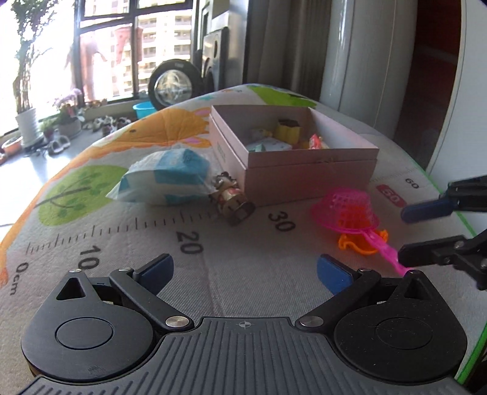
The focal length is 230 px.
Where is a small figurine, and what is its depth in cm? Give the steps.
Location: (232, 203)
Edge pixels: (215, 180), (244, 219)
Span in pixels = sqrt((244 - 215)^2 + (219 - 180)^2) = 49 px
Actual span ≈ 5.2 cm
Depth = focal length * actual span / span in pixels = 230 * 5.2 / 49 = 24.4 cm
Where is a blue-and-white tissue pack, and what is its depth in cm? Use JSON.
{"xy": [176, 176], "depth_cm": 22.3}
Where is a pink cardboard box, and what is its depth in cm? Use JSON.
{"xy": [296, 174], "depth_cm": 25.1}
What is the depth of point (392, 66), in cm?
53.1
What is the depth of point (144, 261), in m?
0.183
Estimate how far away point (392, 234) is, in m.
0.236
